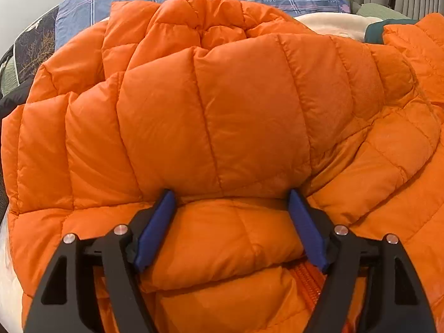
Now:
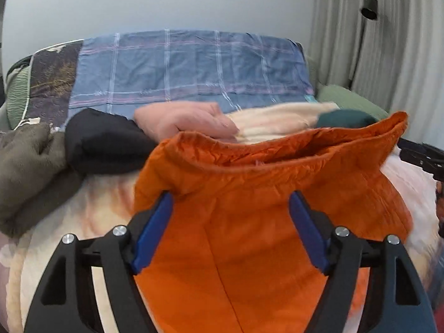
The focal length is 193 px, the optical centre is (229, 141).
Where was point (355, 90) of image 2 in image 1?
[399, 10]
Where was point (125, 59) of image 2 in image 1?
[104, 5]
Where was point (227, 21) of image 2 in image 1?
out of view
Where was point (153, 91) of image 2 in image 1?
hidden
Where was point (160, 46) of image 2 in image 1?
out of view
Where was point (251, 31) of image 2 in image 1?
out of view
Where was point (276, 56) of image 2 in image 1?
out of view
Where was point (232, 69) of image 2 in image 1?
out of view
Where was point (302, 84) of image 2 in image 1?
out of view
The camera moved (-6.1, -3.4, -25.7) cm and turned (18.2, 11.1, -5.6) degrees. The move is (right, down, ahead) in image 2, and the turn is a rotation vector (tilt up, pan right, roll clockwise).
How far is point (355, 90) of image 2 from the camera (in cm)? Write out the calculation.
Match in image 1: (399, 10)
Lens distortion: too large to triangulate
Depth by eye ≈ 119.7 cm
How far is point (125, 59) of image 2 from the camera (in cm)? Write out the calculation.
Match in image 1: (104, 5)
Lens distortion: too large to triangulate
Depth by eye ≈ 89.7 cm
